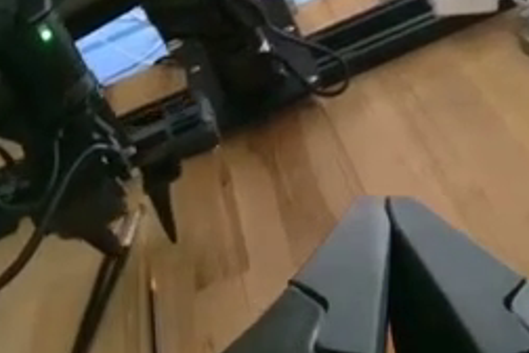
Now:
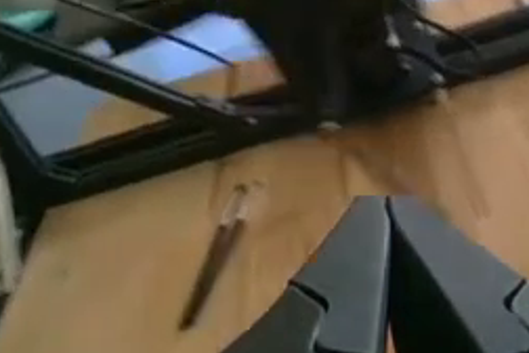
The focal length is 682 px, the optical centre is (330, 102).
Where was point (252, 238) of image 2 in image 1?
[139, 265]
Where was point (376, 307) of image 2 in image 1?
on the gripper
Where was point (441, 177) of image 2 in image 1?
[324, 177]
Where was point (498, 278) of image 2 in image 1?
on the gripper
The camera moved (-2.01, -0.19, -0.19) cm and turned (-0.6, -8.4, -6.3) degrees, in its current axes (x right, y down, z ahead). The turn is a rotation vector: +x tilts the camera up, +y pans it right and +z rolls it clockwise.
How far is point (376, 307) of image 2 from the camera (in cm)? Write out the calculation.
Match in image 1: it moves with the camera, so can't triangulate
Depth ~ 6.7 cm
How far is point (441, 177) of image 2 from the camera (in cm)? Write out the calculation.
Match in image 1: (324, 177)
Lens distortion: small
With the camera's turn undone = (324, 177) rotated by (0.6, 8.4, 6.3) degrees = (416, 175)
Disparity in x = 416 - 441 = -25 px
Pixels from centre = 416 - 330 = 86 px
Depth = (focal length * move right - pixels from centre * move ahead) / disparity = (682 * (-2.01) - 86 * (-0.19)) / (-25) = (-1370.82 - (-16.34)) / (-25) = -1354.48 / (-25) = 54.2 cm
